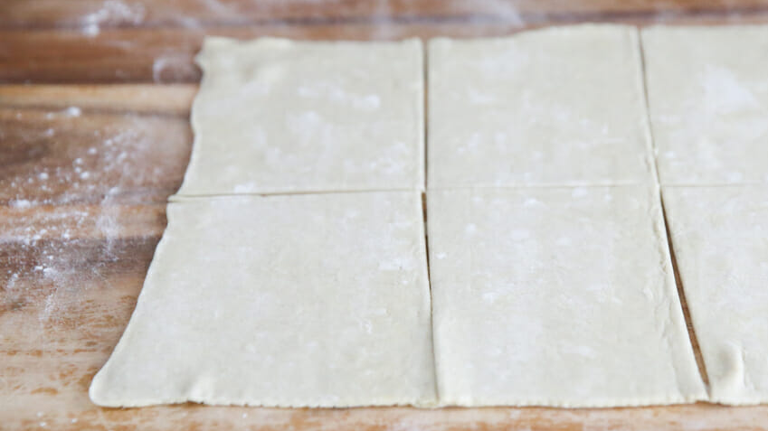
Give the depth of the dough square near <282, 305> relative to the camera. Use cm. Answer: 54.7 cm.
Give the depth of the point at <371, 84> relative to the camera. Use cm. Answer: 63.2 cm.
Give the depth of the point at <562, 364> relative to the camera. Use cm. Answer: 53.0 cm.
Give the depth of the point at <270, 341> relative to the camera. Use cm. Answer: 53.7 cm.
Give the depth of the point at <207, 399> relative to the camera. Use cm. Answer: 52.3 cm.
